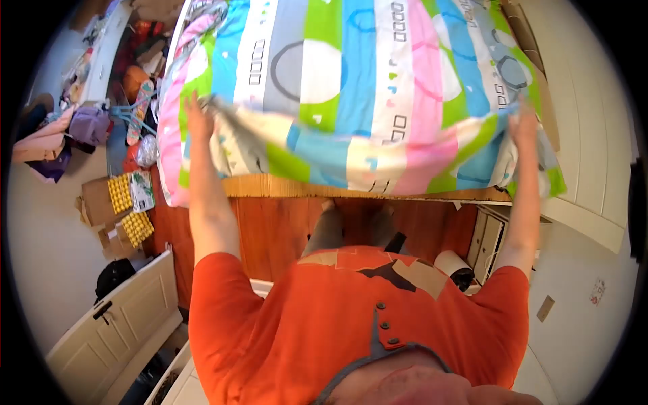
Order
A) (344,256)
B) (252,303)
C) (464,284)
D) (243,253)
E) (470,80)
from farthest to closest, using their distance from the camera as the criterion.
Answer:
(243,253), (464,284), (470,80), (344,256), (252,303)

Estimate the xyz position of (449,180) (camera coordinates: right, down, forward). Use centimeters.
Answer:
(46.5, -11.5, 68.8)

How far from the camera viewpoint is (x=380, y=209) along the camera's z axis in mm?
1220

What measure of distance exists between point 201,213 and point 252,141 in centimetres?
47.4

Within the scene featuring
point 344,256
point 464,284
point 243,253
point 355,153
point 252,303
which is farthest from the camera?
point 243,253

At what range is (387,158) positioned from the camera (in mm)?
507

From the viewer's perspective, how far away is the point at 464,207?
1.171 metres

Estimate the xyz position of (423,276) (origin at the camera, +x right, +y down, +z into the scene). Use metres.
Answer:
(0.146, 0.100, 0.279)

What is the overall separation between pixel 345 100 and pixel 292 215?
0.790 metres

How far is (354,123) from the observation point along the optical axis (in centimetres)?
71.5

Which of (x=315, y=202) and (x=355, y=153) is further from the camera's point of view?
(x=315, y=202)

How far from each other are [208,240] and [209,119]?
0.995 ft

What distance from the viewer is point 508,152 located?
1.694 ft

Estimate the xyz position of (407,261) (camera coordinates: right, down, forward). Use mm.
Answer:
(130, 82, 311)

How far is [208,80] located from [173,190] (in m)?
0.532

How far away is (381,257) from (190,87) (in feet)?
3.286

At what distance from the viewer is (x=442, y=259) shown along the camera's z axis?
3.949 feet

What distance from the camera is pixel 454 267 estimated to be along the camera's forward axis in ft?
3.715

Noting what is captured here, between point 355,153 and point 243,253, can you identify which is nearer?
point 355,153

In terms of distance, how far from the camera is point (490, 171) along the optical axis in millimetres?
641

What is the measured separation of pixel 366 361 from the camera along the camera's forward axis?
0.169m

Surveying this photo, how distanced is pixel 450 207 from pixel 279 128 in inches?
45.72

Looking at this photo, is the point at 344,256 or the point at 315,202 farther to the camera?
the point at 315,202
